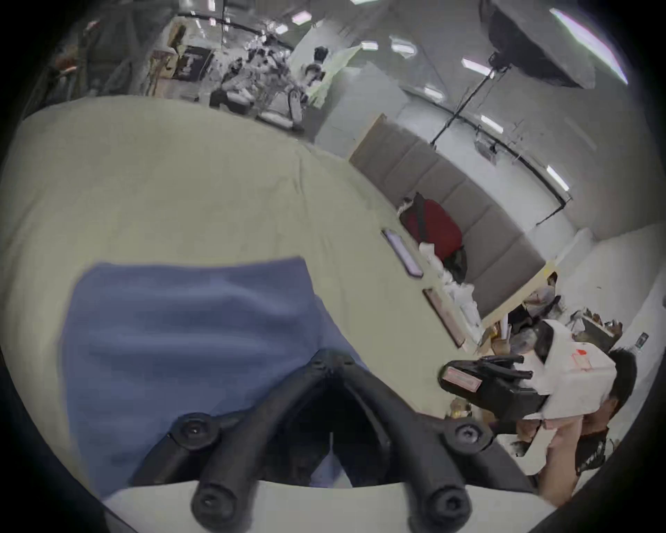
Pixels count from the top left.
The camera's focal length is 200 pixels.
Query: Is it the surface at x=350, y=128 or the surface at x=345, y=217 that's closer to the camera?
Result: The surface at x=345, y=217 is nearer.
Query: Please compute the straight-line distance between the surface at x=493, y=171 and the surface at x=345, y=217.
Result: About 680.1 cm.
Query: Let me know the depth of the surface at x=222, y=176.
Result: The depth is 27.2 cm.
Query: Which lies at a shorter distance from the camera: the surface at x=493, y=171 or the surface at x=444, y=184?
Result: The surface at x=444, y=184 is nearer the lens.
